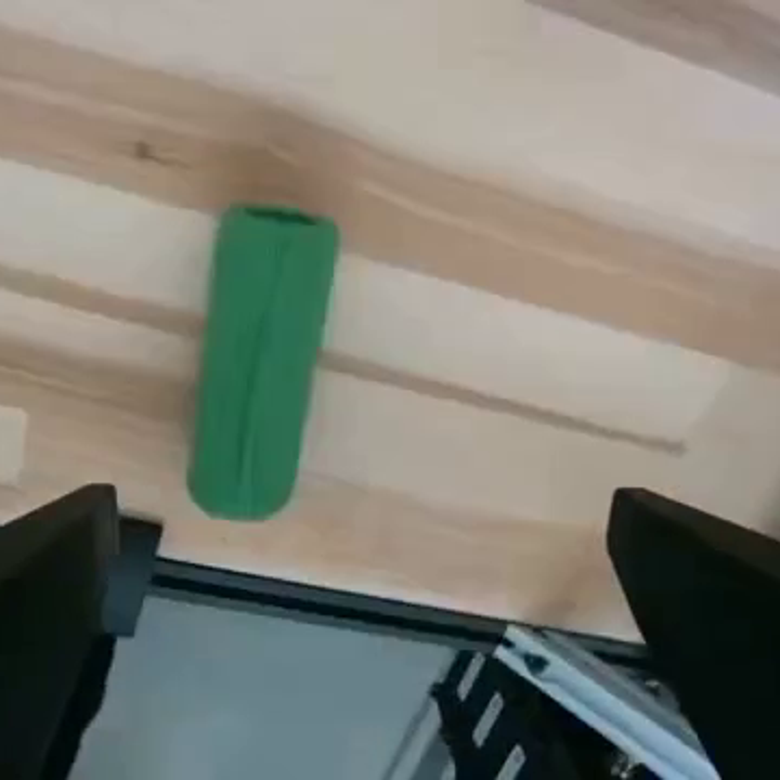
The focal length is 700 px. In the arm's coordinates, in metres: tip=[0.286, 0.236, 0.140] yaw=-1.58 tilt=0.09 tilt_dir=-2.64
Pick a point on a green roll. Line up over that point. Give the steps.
Green roll: pixel (278, 241)
Going straight down, the gripper lands at: (318, 292)
Offset right in the picture: about -0.011 m
Offset up in the picture: about 0.016 m
Picture right, in the arm's axes = (cos(yaw), sin(yaw)) = (cos(-1.58), sin(-1.58)) = (-0.009, -1.000)
Picture up, in the arm's axes = (-sin(yaw), cos(yaw)) = (1.000, -0.009)
Move = offset right * picture right + offset up * picture up = -0.011 * (-0.009, -1.000) + 0.016 * (1.000, -0.009) = (0.016, 0.011) m
Goal = tip + move = (0.286, 0.236) + (0.016, 0.011) = (0.302, 0.247) m
Distance to move = sqrt(0.016^2 + 0.011^2) = 0.019 m
Already lined up (within 0.02 m)? 0.019 < 0.02, so yes
